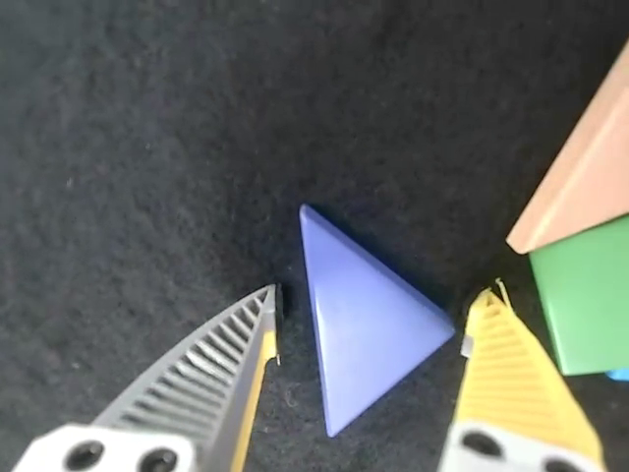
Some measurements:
Q1. What is the direct line distance between the spot at (166, 372) and the purple triangle at (364, 319)?
A1. Best guess: 4.7 centimetres.

Q2. Judging from the image, how far is the green square at (590, 306) from the tan triangle at (585, 188)?
A2. Roughly 2.8 centimetres in a straight line.

Q3. How far is the tan triangle at (585, 188) from me, looking through this camera?
A3. That's 9.3 centimetres.

Q4. Tell me: the purple triangle at (364, 319) or the spot at (428, 20), which is nearer the camera?
A4. The spot at (428, 20), it seems.

Q5. The spot at (166, 372) is less than 4 centimetres from camera, true? (yes/no)
A5. No

Q6. How far off is the green square at (590, 306) from whoever took this picture?
A6. Roughly 10.1 centimetres from the viewpoint.

